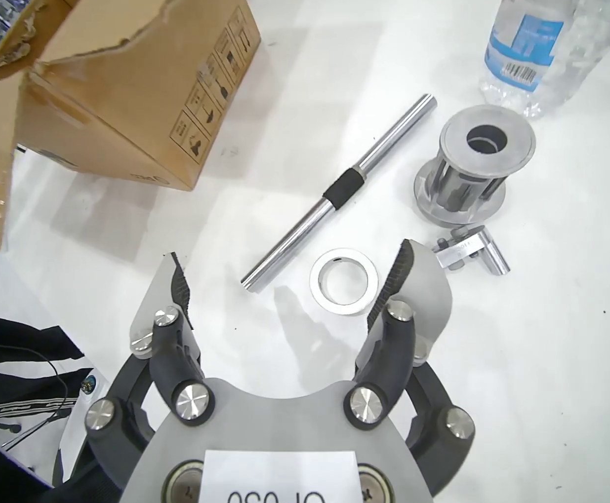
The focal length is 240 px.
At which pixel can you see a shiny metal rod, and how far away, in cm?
(340, 192), 19.1 cm

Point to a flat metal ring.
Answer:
(316,281)

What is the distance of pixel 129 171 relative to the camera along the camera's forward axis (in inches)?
9.74

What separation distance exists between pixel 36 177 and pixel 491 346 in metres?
0.66

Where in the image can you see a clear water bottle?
(530, 38)

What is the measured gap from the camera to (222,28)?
0.737ft

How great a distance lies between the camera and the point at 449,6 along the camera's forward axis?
0.22 metres

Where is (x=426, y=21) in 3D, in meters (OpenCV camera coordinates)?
(0.129, -0.241, 0.224)

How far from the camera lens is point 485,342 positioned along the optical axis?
15.4 centimetres

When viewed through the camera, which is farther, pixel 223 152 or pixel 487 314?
pixel 223 152

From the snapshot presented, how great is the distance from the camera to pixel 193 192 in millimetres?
251

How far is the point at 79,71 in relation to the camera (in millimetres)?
132

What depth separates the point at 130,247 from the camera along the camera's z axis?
0.26 meters

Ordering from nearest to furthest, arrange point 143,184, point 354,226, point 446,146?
point 446,146
point 354,226
point 143,184

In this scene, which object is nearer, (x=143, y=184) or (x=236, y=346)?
(x=236, y=346)

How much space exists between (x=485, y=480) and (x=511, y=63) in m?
0.26

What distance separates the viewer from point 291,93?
0.25m

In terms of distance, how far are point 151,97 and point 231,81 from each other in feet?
0.35

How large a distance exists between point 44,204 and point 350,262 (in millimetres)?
481

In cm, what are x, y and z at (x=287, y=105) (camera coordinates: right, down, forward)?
(-2.1, -15.8, 24.5)
